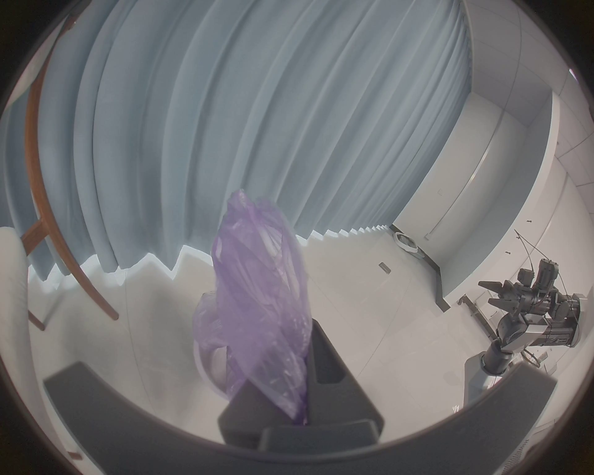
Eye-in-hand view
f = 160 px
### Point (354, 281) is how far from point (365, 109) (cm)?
They're about 98.1 centimeters apart.

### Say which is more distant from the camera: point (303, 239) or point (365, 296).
It would be point (303, 239).

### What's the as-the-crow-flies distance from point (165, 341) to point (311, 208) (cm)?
Estimated: 90.7 centimeters.

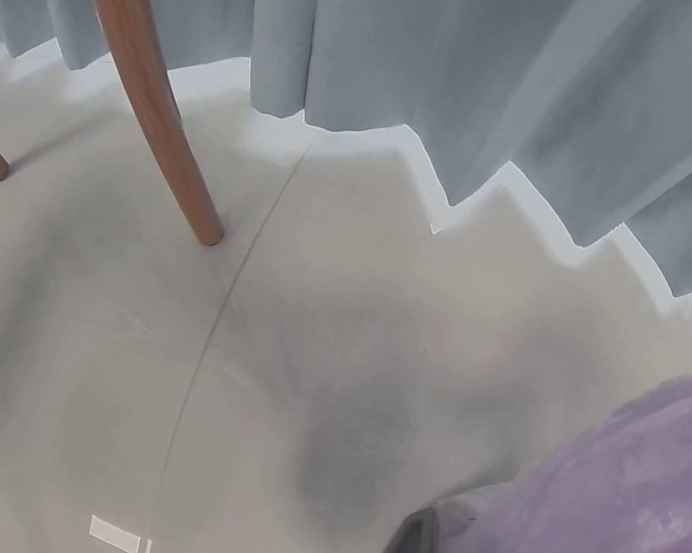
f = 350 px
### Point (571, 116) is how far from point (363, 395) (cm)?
They're about 39.6 centimeters apart.

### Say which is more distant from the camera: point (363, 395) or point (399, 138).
It would be point (399, 138).

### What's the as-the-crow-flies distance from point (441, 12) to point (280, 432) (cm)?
Estimated: 42.8 centimeters.

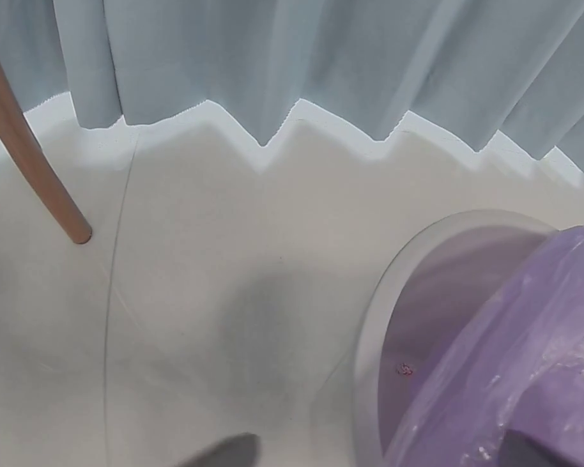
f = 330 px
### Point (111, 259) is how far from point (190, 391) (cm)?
They're about 18.2 centimeters apart.

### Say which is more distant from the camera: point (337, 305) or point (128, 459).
It would be point (337, 305).

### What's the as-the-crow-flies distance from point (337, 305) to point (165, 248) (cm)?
Estimated: 21.8 centimeters.

